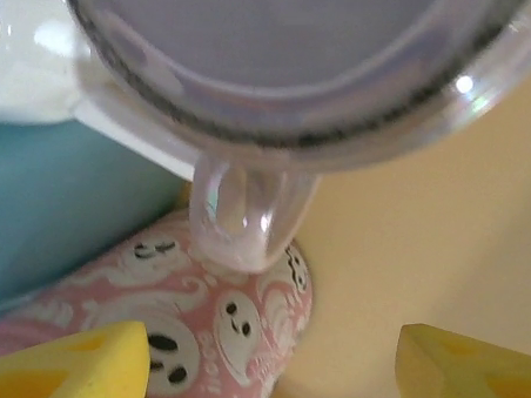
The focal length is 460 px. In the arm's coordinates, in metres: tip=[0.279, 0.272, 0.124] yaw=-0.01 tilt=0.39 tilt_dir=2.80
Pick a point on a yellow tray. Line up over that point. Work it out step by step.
Yellow tray: at (499, 236)
Where the gripper would land: (367, 180)
Gap right in the image ≈ 0.052 m
Gap up in the image ≈ -0.016 m
Image right, in the arm's axes = (cos(yaw), sin(yaw)) = (cos(-0.01), sin(-0.01)) = (1.000, -0.010)
Image up, in the arm's axes = (-sin(yaw), cos(yaw)) = (0.010, 1.000)
Move = gap right * image right + gap up * image up = 0.052 * (1.000, -0.010) + (-0.016) * (0.010, 1.000) = (0.052, -0.017) m
New position = tip + move = (0.279, 0.272) + (0.052, -0.017) = (0.331, 0.255) m
Distance to move = sqrt(0.052^2 + (-0.017)^2) = 0.055 m
Lined up to begin with (within 0.02 m)? 0.055 >= 0.02, so no
